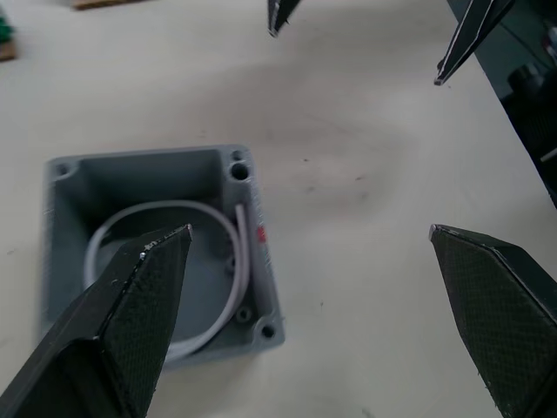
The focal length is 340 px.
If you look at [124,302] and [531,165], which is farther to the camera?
[531,165]

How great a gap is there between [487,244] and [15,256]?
0.559 feet

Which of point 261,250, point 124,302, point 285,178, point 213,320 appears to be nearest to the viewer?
point 124,302

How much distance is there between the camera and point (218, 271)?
0.152 meters

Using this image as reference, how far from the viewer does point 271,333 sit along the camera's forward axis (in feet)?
0.370

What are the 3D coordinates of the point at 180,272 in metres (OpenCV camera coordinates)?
(-0.027, 0.017, 0.094)

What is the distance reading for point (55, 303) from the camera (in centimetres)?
11.1

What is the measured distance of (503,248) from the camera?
0.242 feet

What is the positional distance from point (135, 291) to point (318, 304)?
10.4 centimetres

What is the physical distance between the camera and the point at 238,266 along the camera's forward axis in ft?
0.466

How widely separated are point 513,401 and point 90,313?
3.16 inches

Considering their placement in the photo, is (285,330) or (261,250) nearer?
(261,250)

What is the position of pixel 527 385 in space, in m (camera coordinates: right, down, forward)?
(0.045, 0.032, 0.061)

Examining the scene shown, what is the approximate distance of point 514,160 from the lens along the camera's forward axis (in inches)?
8.66

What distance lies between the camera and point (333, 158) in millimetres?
192

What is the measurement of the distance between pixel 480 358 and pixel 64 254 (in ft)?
0.435

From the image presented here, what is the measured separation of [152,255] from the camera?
75 mm

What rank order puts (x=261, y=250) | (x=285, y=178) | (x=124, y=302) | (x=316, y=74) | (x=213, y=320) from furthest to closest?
(x=316, y=74) → (x=285, y=178) → (x=213, y=320) → (x=261, y=250) → (x=124, y=302)

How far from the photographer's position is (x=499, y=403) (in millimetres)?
70

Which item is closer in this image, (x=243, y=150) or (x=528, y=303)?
(x=528, y=303)

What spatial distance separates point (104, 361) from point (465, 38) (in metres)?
0.149

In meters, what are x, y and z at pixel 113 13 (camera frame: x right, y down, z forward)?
(-0.102, -0.120, 0.207)
